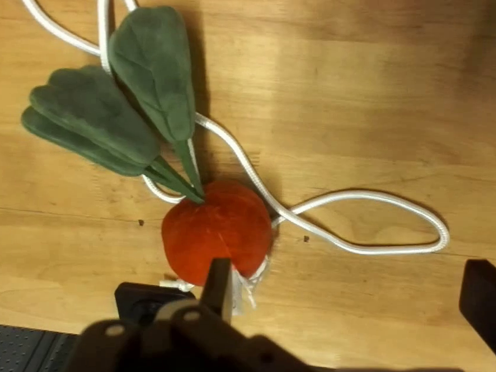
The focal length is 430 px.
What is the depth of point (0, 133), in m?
0.34
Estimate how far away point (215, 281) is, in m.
0.14
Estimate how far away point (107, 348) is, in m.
0.10
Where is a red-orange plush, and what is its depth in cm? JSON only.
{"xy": [219, 228], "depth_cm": 27.5}
